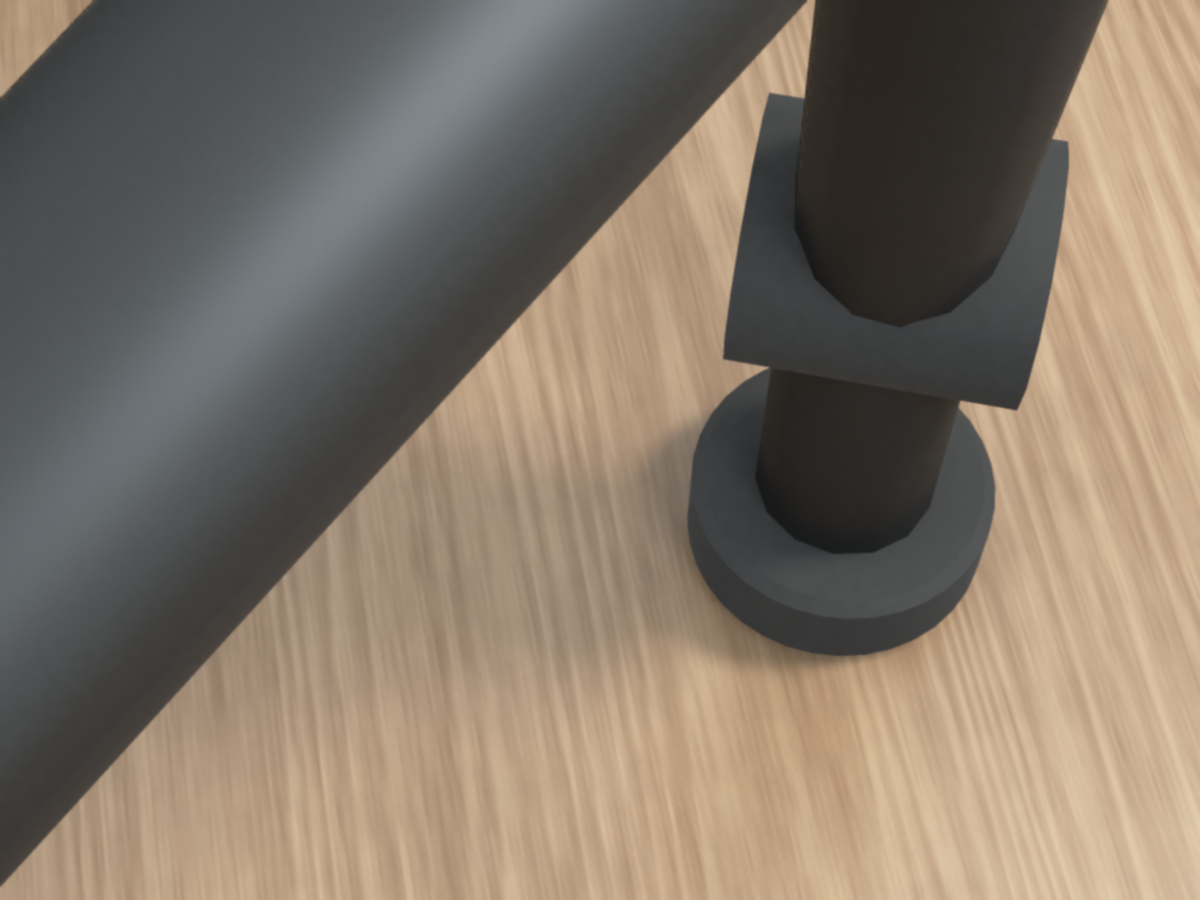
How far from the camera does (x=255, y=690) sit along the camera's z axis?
72.0 centimetres

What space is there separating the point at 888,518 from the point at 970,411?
0.329 ft

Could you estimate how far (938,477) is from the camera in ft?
2.37

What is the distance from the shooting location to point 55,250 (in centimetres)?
22.0

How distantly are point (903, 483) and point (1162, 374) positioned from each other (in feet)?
0.52

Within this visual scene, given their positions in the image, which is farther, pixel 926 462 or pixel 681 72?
pixel 926 462

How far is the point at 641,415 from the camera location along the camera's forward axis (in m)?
0.78

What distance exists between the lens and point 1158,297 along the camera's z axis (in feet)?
2.64

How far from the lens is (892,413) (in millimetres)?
637

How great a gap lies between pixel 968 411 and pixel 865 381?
17.5 centimetres

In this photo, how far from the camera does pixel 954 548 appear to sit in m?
0.71

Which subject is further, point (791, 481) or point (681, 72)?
point (791, 481)

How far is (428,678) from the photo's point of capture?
0.72 meters

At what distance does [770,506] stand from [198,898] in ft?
0.70

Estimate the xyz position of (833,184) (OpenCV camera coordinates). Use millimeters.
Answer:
(53, -61, 514)

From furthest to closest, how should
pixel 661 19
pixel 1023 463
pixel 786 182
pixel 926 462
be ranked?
pixel 1023 463 → pixel 926 462 → pixel 786 182 → pixel 661 19

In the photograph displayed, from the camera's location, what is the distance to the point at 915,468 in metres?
0.67

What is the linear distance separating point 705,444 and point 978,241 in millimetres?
213

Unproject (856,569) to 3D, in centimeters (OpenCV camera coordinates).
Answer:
(8.1, 3.8, 70.6)

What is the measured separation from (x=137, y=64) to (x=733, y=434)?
1.690 feet

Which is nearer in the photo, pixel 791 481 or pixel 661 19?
pixel 661 19

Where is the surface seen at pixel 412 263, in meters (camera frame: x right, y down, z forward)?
(-0.019, -0.019, 0.228)

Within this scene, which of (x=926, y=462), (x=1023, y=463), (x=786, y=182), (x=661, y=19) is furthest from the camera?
(x=1023, y=463)
